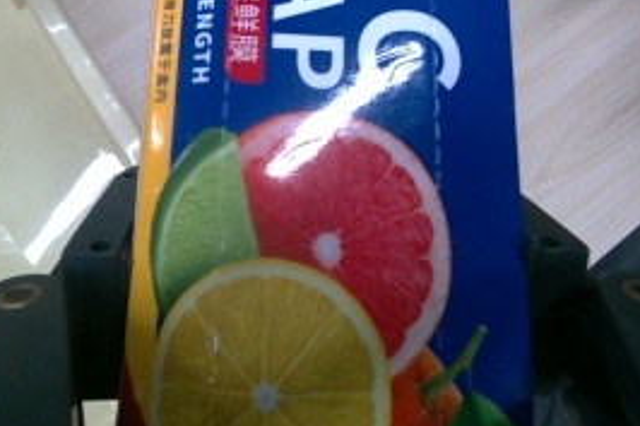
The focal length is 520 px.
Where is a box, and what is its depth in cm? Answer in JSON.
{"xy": [330, 326], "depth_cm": 7.0}
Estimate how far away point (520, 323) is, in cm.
7.2
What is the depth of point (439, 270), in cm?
7.3
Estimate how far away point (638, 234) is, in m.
0.434
